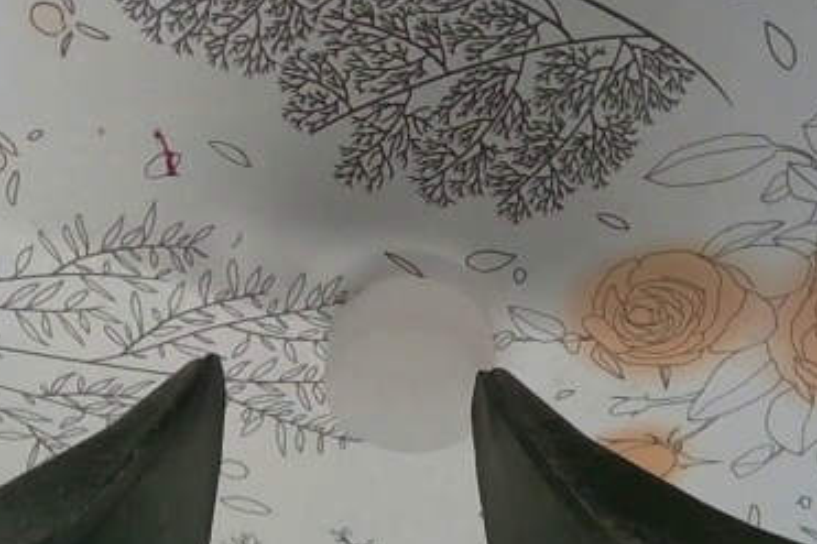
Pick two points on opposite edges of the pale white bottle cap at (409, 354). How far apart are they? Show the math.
True size ≈ 3.4 cm
Edge pixels: (399, 450), (418, 277)
Apparent size = √((418 - 399)² + (450 - 277)²) = 174 px
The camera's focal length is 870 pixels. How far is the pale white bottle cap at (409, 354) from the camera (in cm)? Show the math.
Distance from the camera = focal length × true size / apparent size = 870 × 3.4 / 174 = 17.0 cm
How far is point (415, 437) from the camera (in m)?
0.164
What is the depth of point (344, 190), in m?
0.149
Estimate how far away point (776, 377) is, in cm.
16.5
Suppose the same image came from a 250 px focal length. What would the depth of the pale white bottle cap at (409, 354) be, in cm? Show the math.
Distance from the camera = focal length × true size / apparent size = 250 × 3.4 / 174 = 4.9 cm
